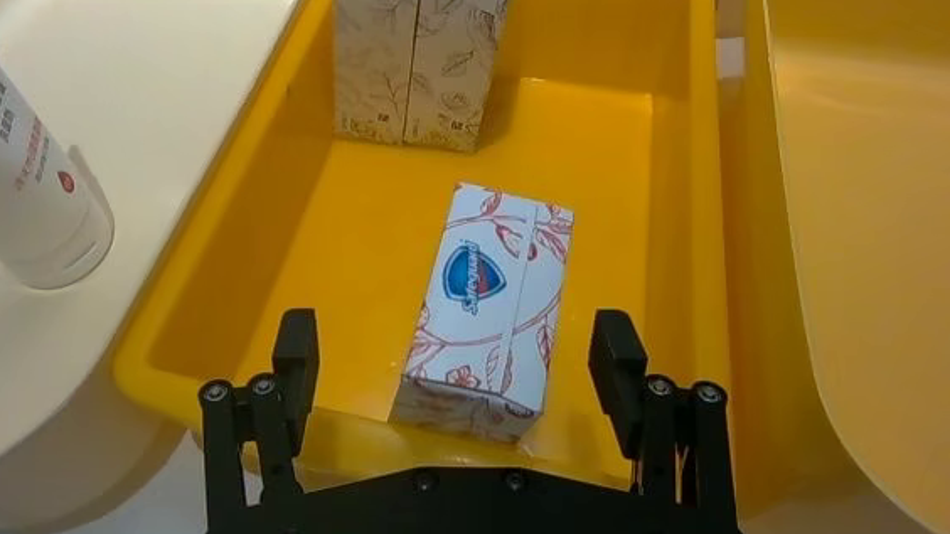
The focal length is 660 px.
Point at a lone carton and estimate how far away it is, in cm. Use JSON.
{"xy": [489, 302], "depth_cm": 16.9}
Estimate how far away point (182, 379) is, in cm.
19.5
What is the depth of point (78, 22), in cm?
41.5
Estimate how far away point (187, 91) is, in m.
0.372
